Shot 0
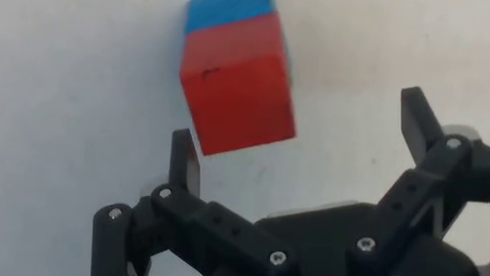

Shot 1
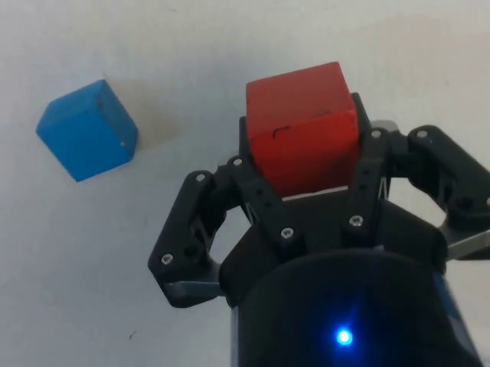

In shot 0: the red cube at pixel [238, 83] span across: 5.1 centimetres.
